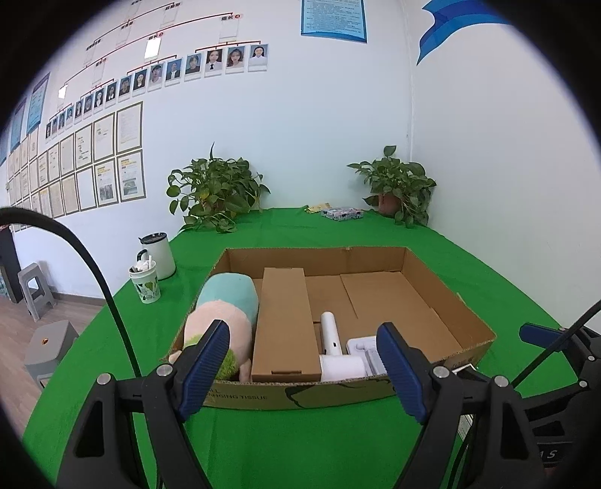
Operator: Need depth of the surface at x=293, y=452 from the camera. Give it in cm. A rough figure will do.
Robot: 19cm
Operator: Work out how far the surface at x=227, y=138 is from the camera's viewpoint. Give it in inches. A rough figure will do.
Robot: 44in
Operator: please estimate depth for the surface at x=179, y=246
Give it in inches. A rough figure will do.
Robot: 30in
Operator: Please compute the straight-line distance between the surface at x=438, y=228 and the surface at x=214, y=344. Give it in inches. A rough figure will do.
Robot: 46in
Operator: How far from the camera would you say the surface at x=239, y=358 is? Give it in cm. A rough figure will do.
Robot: 25cm
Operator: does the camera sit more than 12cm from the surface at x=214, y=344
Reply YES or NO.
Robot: NO
